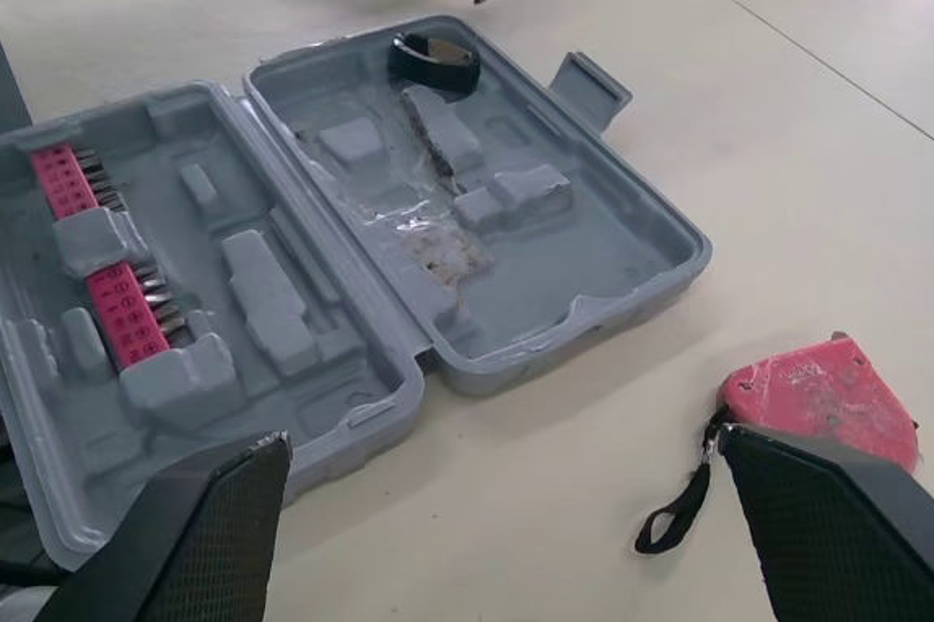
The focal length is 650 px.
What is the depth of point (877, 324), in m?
0.26
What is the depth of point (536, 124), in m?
0.29
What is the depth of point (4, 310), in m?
0.22
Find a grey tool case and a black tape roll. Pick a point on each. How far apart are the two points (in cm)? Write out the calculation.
Grey tool case: pixel (350, 227), depth ≈ 24.4 cm
Black tape roll: pixel (436, 64), depth ≈ 29.9 cm
Difference across the image ≈ 9.6 cm
Depth difference = 29.9 - 24.4 = 5.5 cm
Straight-line distance = √(difference across the image² + depth difference²) = √(9.6² + 5.5²) = 11.1 cm
